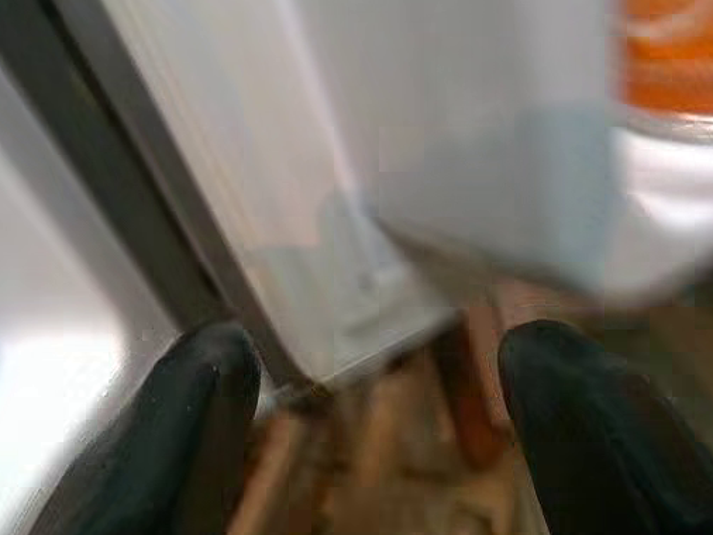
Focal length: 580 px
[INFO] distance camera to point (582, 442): 0.073 m
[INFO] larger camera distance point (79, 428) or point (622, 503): point (79, 428)
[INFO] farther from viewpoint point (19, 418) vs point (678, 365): point (678, 365)
